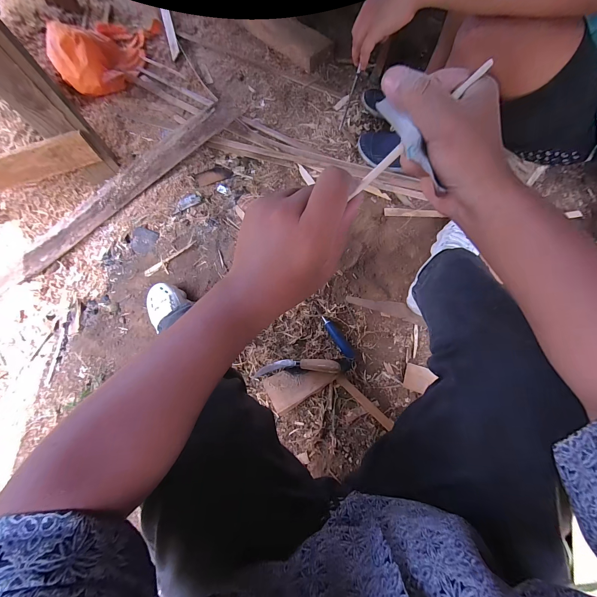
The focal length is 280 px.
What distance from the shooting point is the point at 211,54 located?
1.18 metres

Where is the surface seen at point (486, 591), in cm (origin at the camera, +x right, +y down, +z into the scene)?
(12.5, 19.5, 18.8)

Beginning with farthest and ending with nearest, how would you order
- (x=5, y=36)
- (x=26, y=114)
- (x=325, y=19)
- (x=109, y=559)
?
1. (x=325, y=19)
2. (x=26, y=114)
3. (x=5, y=36)
4. (x=109, y=559)

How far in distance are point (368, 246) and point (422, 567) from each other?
0.69 meters

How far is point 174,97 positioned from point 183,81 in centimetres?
10.9

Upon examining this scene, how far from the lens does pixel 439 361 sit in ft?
1.26

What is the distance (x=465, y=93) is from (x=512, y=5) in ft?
1.17

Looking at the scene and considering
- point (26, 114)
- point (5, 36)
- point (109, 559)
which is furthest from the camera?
point (26, 114)

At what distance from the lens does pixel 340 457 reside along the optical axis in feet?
1.97

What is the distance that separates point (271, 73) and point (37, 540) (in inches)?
54.71

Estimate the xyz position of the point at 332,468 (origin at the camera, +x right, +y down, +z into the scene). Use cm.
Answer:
(7.2, 35.6, 58.9)

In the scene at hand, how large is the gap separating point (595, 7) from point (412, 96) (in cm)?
43.7

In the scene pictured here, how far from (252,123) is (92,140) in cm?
51.7

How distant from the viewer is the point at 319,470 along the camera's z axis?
58.8 centimetres

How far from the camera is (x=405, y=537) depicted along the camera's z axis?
26.4cm

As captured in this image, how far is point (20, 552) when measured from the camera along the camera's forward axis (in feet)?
0.54

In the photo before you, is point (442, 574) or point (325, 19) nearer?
point (442, 574)

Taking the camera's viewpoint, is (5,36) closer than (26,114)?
Yes

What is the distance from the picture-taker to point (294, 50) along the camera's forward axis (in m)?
1.11

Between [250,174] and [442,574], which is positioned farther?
[250,174]

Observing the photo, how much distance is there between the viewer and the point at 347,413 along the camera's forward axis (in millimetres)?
637

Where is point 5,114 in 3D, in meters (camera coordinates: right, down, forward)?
(-0.981, -0.614, 0.919)

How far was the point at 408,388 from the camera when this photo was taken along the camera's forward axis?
0.65 metres
